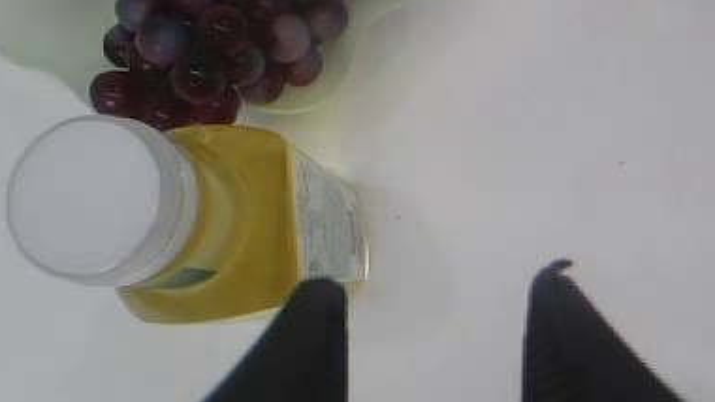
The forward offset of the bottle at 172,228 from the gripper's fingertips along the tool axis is 94 millimeters.
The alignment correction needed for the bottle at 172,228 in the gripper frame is 61 millimeters left and 35 millimeters down.
